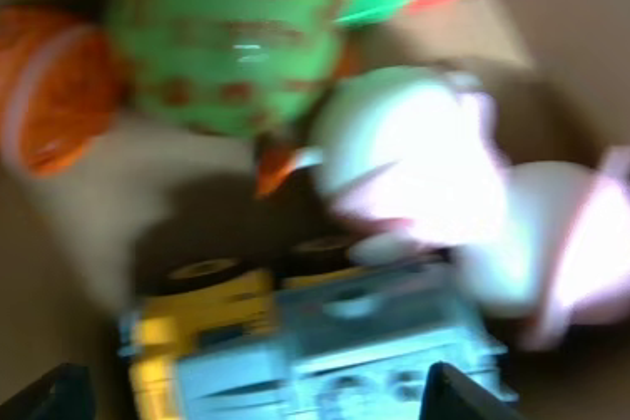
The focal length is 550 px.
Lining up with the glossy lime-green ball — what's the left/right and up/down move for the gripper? 0.6 cm left; 5.5 cm up
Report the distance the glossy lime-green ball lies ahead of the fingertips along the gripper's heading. 7.2 cm
